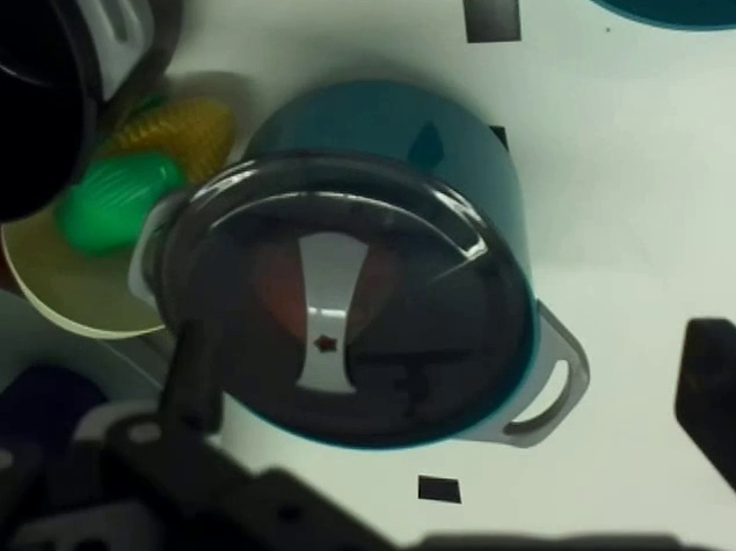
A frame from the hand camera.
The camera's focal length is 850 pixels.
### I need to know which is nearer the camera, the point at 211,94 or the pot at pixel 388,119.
pot at pixel 388,119

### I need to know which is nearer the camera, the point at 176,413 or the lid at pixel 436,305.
point at 176,413

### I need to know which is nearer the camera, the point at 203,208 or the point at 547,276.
point at 203,208

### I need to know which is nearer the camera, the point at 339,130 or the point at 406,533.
point at 339,130

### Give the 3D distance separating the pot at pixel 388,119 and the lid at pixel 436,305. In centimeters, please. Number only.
6.2

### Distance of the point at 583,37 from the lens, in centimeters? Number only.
29.2

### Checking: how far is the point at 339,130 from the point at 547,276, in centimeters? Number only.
13.2

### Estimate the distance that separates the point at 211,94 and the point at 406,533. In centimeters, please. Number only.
26.8

